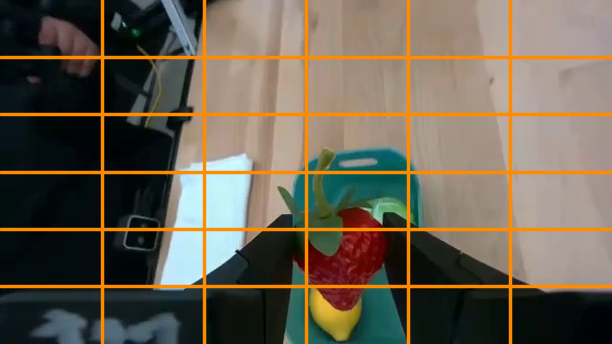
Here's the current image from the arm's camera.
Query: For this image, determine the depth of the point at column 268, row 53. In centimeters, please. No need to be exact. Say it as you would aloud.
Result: forty-three centimetres
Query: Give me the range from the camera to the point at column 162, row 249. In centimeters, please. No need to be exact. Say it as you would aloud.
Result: forty-two centimetres
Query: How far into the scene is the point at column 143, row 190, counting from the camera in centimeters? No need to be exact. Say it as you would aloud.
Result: forty-four centimetres
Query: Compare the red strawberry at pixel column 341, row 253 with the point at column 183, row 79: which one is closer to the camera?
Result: the red strawberry at pixel column 341, row 253
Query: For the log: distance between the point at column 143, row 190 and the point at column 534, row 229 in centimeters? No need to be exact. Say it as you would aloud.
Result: forty-five centimetres
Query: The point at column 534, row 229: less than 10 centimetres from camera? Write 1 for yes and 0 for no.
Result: 0
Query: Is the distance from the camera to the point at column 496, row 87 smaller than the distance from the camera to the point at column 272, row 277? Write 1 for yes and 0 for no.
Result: 0
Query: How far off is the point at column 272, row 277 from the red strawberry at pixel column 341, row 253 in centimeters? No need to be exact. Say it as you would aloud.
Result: three centimetres
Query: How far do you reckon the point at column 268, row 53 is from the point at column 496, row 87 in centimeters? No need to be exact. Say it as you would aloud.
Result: twenty-nine centimetres
